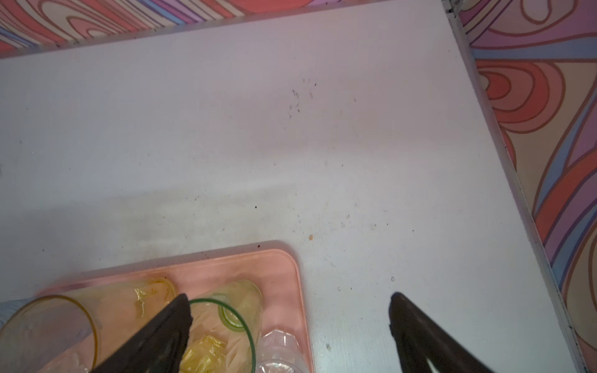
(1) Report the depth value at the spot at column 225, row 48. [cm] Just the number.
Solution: 39.1
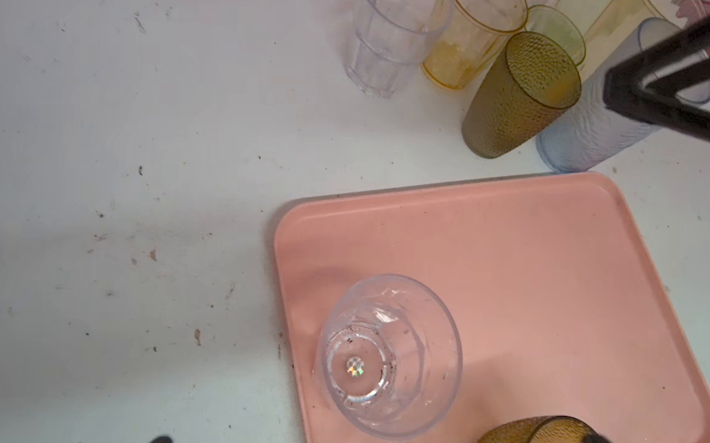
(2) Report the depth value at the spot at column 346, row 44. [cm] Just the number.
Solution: 42.5
